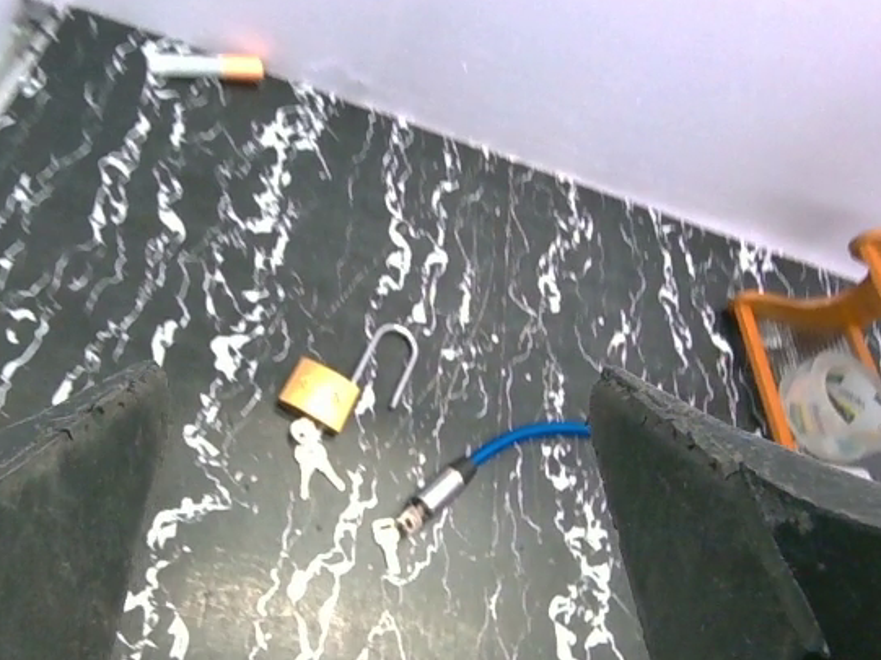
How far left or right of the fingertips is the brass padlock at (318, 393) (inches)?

left: 2.2 inches

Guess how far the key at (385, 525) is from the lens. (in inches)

approx. 22.1 inches

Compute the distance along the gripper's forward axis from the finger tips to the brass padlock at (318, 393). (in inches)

approx. 9.0 inches

